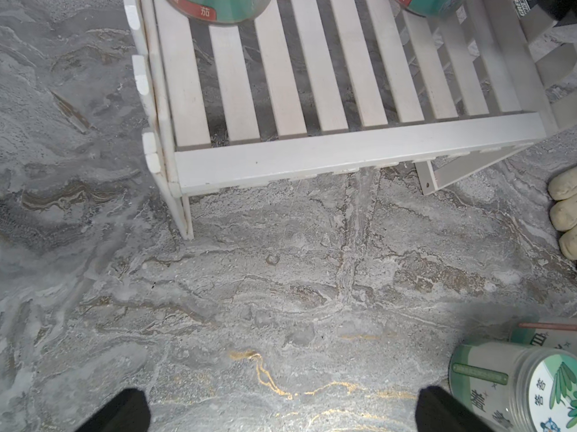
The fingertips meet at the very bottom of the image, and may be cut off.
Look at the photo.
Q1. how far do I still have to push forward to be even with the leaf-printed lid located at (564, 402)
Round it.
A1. Roughly 4 inches

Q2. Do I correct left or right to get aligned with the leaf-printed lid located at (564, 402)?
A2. Right

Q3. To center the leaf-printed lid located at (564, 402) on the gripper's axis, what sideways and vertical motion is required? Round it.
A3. Right: 9 inches / down: 6 inches

